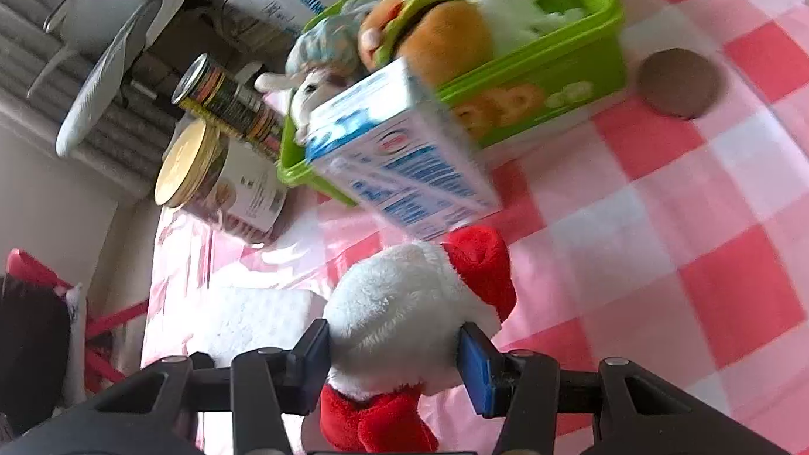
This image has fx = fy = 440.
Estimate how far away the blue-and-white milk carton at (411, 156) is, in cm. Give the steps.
Physical size ≈ 6.9 cm
Edge pixels: (356, 201), (454, 122)
Size in the image = √((454 - 356)² + (201 - 122)²) = 126 px
Distance = focal length × physical size / size in the image = 440 × 6.9 / 126 = 24.1 cm
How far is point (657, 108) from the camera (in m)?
0.22
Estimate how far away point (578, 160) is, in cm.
24.1
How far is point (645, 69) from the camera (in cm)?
22.8
